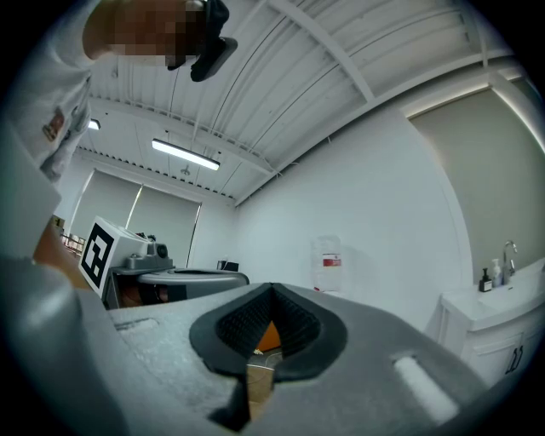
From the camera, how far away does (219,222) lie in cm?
352.2

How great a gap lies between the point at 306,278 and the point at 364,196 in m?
1.096

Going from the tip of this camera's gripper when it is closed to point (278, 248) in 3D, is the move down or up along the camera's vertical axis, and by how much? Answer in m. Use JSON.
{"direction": "down", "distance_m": 0.420}

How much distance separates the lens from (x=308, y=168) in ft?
6.259

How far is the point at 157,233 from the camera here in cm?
253.1

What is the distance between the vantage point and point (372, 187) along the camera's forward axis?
105.9cm

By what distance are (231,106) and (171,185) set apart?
2622mm

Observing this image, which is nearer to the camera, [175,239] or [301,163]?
[301,163]

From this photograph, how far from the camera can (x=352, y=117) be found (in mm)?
1249

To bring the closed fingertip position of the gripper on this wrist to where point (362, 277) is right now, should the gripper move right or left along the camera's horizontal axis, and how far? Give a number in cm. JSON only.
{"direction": "right", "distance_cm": 76.9}

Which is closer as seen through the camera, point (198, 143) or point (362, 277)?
point (362, 277)

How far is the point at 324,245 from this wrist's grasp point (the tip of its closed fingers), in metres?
1.067

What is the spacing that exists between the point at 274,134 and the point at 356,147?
1235 mm

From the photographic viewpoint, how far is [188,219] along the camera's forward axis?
310.3cm

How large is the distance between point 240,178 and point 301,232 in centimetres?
208.5

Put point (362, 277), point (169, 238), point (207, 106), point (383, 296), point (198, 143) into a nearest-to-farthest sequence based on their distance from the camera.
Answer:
1. point (383, 296)
2. point (362, 277)
3. point (207, 106)
4. point (198, 143)
5. point (169, 238)

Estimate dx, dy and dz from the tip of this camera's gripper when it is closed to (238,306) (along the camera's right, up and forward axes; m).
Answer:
(-0.014, 0.001, -0.042)

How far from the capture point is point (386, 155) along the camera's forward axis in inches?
38.75

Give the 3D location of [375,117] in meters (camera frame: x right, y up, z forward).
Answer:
(1.273, 1.261, 1.119)

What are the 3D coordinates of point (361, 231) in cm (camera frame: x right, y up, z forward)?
(81.2, -12.6, 105.9)

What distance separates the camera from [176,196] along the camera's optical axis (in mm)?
2992

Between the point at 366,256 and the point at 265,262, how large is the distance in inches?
61.01

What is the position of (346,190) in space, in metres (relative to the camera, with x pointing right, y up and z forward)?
(0.797, 0.304, 1.299)

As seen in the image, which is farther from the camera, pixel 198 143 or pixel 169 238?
pixel 169 238

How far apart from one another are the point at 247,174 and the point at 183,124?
1603 millimetres

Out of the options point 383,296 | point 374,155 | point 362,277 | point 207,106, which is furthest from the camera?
point 207,106

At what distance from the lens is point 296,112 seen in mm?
1487
